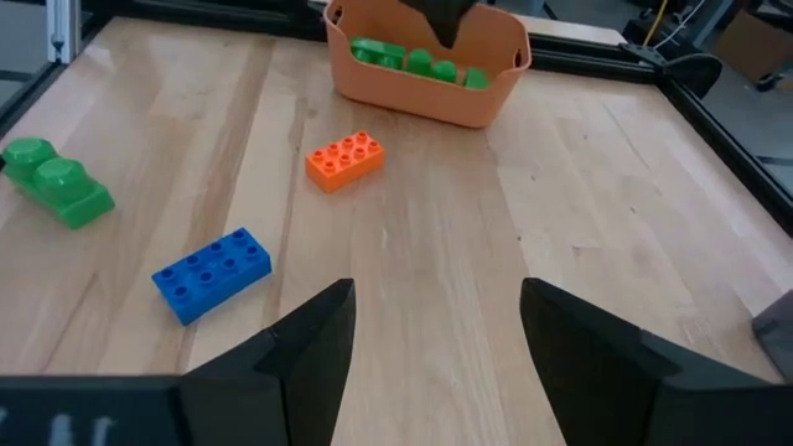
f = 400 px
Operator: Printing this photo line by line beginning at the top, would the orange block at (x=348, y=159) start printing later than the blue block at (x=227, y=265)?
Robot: no
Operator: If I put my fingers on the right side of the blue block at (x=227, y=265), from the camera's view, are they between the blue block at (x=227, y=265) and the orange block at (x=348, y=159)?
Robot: yes
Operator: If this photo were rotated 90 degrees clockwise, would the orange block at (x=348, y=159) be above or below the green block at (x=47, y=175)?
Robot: below
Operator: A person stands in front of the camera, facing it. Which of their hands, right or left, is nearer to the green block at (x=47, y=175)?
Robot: right
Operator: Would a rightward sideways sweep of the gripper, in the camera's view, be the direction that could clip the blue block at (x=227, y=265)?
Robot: no
